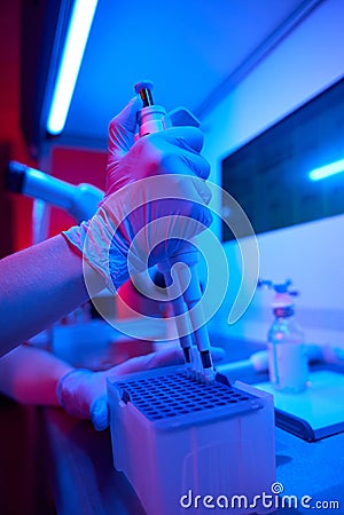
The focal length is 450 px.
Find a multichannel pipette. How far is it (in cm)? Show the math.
Pixel: (187, 256)
Edges: (150, 82), (201, 378)
Size in the image = √((201 - 150)² + (378 - 82)²) = 300 px
Actual size ≈ 24.8 cm
Depth = focal length · actual size / size in the image = 450 · 24.8 / 300 = 37.2 cm
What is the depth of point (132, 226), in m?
0.372
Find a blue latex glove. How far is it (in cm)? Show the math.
Pixel: (145, 199)
Edges: (108, 286), (177, 128)
Size in the image = √((177 - 108)² + (286 - 128)²) = 172 px
Actual size ≈ 14.1 cm
Depth = focal length · actual size / size in the image = 450 · 14.1 / 172 = 36.9 cm
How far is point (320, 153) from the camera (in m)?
0.640
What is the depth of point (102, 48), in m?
0.678
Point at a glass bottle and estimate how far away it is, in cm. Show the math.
Pixel: (287, 349)
Edges: (280, 294), (291, 393)
Size in the image = √((291 - 280)² + (393 - 294)²) = 100 px
Actual size ≈ 11.3 cm
Depth = focal length · actual size / size in the image = 450 · 11.3 / 100 = 50.9 cm
